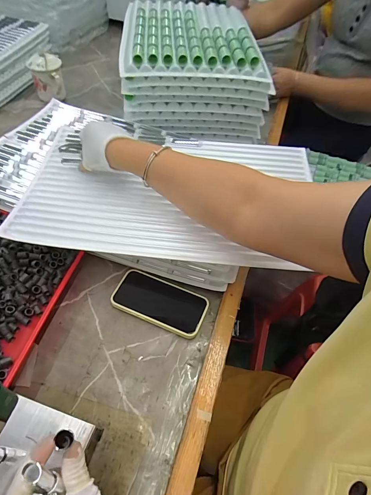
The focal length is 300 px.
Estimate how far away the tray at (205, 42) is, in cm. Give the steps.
Opposite edges: (118, 59), (268, 69)
Physical span ≈ 35.0 cm
Span in the image = √((268 − 118)² + (69 − 59)²) = 150 px
Depth = focal length × physical span ÷ span in the image = 300 × 35.0 ÷ 150 = 70.0 cm
